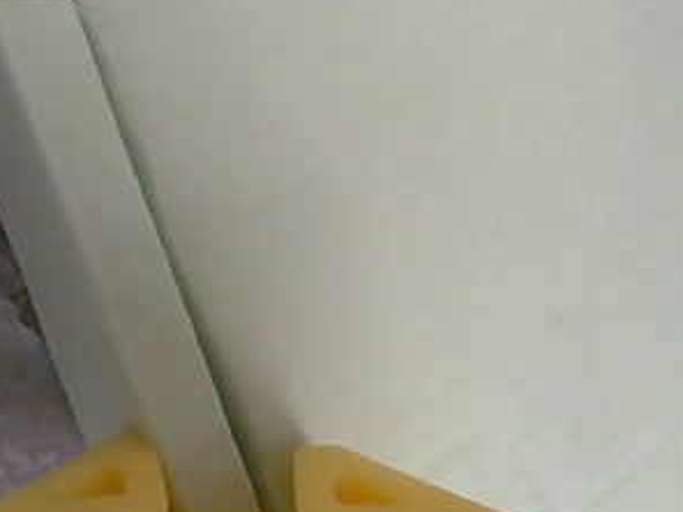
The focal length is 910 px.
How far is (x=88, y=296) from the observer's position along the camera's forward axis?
8.4cm

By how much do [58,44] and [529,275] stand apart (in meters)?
0.064

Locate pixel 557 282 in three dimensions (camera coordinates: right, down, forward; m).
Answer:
(0.027, 0.003, 0.119)

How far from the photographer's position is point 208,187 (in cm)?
8.8

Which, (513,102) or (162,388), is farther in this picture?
(513,102)

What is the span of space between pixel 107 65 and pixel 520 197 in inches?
2.17

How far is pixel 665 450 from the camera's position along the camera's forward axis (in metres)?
0.133

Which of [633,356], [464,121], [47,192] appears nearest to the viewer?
[47,192]

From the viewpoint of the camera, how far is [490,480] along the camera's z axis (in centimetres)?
11.4

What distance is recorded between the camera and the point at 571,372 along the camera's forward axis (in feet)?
0.396

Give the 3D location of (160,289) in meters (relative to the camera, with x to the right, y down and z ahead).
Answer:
(-0.017, 0.003, 0.085)

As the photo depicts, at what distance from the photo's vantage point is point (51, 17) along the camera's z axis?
0.078m

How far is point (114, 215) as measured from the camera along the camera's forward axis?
0.082 m

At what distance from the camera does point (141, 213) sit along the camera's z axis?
8.4 centimetres

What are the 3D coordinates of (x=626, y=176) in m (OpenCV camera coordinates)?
(0.038, -0.011, 0.126)

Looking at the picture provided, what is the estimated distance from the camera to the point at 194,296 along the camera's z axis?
88 mm

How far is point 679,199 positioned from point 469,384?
0.148ft

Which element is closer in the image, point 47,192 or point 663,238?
point 47,192

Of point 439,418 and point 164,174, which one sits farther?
point 439,418

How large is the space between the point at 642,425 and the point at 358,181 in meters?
0.058

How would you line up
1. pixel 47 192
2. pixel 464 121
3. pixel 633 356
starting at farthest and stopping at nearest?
pixel 633 356
pixel 464 121
pixel 47 192
